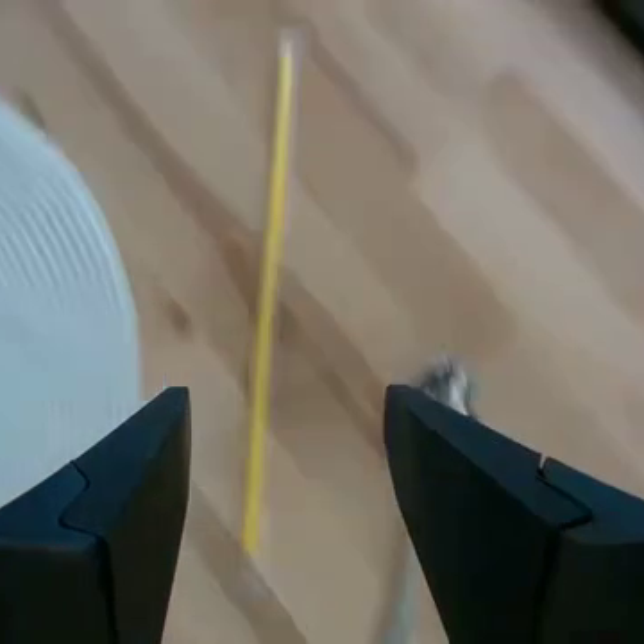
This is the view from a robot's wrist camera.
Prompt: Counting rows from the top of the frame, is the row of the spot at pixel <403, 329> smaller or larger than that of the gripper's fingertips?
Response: smaller

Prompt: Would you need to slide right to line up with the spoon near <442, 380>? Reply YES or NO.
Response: YES

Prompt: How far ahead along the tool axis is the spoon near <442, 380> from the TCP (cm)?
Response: approximately 15.9 cm

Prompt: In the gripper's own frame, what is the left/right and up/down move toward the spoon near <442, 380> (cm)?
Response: right 8.5 cm, then down 7.2 cm

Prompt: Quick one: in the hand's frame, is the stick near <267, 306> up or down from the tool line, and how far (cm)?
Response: down 4.4 cm

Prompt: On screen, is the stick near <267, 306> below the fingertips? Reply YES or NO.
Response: NO

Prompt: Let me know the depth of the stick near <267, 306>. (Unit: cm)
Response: approximately 29.8 cm

